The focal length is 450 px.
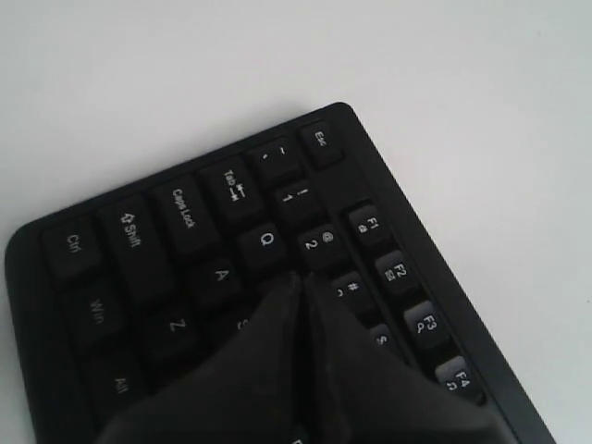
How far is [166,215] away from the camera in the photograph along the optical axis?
15.8 cm

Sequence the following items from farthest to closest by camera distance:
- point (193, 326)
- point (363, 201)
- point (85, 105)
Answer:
point (85, 105)
point (363, 201)
point (193, 326)

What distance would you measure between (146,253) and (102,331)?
27 mm

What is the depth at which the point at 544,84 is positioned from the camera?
0.219 meters

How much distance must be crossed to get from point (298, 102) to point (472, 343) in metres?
0.119

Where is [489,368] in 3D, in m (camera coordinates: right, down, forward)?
(0.062, 0.053, 0.148)

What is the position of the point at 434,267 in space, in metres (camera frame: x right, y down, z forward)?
(0.048, 0.022, 0.159)

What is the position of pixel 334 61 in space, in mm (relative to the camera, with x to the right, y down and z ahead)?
(18, -66, 213)

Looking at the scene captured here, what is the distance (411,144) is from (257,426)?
0.549 feet

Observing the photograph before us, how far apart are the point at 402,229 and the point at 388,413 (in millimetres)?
112

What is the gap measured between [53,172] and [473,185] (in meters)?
0.171

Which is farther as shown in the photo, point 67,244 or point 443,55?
point 443,55

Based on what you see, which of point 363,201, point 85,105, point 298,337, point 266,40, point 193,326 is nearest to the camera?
point 298,337

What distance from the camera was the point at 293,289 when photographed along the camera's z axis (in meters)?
0.104

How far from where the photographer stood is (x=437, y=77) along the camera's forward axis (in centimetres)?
21.5

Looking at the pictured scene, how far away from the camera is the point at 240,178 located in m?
0.165

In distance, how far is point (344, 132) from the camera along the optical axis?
178 millimetres

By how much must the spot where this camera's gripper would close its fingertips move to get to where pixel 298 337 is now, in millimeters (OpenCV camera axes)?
(-1, -6, -25)

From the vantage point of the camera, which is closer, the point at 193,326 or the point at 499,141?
the point at 193,326

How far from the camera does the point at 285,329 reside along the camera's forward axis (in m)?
0.086

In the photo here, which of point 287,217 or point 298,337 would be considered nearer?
point 298,337

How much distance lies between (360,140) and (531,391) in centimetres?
11.2

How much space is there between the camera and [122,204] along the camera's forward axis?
16.0 cm

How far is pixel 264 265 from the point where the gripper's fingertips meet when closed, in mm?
38

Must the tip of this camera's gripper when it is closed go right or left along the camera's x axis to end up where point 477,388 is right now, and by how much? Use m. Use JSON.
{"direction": "right", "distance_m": 0.055}

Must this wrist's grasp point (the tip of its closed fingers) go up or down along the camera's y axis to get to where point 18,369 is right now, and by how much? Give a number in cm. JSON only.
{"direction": "down", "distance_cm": 2.1}

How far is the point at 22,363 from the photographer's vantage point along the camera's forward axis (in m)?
0.145
